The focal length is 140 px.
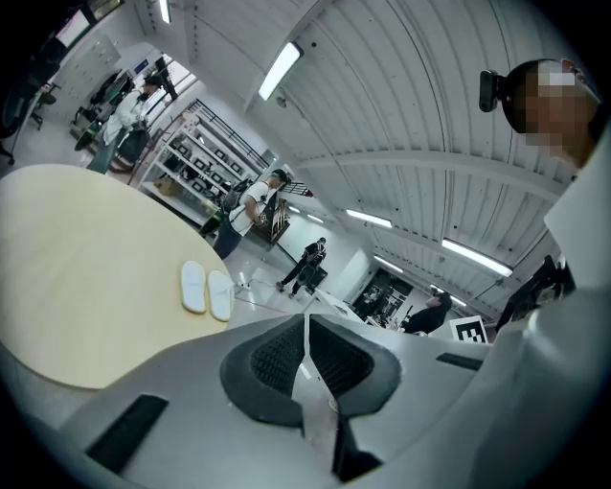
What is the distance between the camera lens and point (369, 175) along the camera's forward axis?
8.417 ft

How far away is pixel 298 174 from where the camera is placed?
3936 mm

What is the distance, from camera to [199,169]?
239.0 cm

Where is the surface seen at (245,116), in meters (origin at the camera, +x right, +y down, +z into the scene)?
(-1.469, -3.114, 2.706)

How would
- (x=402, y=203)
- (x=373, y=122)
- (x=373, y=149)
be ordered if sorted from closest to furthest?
(x=373, y=122), (x=373, y=149), (x=402, y=203)

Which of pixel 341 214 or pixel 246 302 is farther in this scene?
pixel 341 214

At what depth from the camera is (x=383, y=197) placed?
2793 millimetres

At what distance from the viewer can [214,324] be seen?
0.375 meters

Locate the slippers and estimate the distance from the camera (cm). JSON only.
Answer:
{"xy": [193, 289], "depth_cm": 41.7}

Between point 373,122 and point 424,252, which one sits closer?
point 373,122

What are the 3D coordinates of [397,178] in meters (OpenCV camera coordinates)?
(1.569, -1.125, 2.091)

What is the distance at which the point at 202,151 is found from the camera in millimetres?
2409

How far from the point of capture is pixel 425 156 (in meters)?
1.283

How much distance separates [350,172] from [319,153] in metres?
0.821

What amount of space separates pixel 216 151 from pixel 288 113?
1.667 meters

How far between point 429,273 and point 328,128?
5.205 metres

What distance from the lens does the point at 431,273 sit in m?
3.893

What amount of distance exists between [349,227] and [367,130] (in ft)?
12.441
